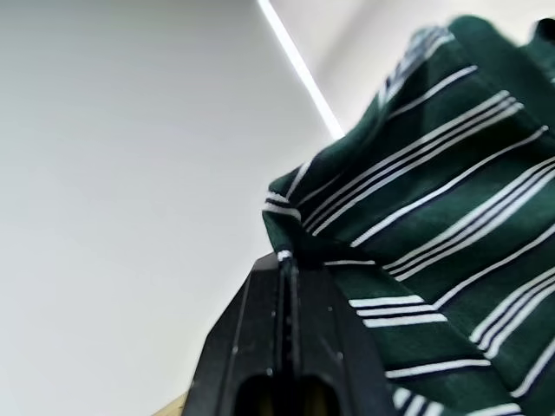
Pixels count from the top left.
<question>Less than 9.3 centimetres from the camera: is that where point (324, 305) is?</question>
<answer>yep</answer>
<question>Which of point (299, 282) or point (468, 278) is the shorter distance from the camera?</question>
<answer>point (299, 282)</answer>
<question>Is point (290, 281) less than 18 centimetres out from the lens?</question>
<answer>yep</answer>
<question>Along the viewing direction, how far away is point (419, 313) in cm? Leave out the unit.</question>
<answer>9.4</answer>
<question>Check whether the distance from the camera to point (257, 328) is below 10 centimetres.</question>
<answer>yep</answer>
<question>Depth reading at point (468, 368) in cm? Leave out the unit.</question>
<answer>8.6</answer>
